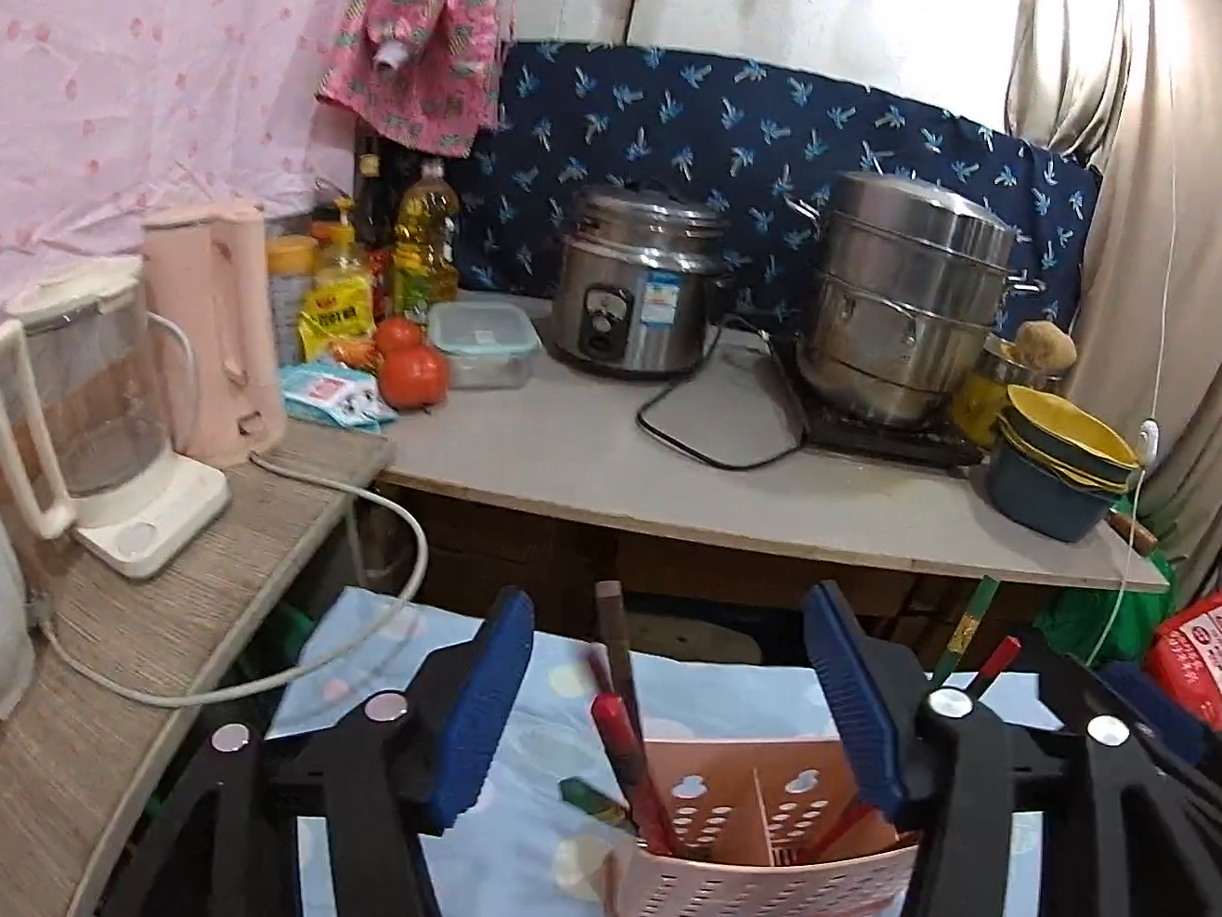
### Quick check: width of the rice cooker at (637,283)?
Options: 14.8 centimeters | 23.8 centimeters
23.8 centimeters

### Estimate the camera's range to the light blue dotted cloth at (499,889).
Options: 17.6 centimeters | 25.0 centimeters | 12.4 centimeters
25.0 centimeters

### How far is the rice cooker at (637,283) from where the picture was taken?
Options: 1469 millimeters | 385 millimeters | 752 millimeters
752 millimeters

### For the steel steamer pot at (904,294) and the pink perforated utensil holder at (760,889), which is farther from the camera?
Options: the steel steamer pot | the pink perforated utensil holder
the steel steamer pot

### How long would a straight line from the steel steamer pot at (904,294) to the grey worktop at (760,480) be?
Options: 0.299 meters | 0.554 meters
0.299 meters

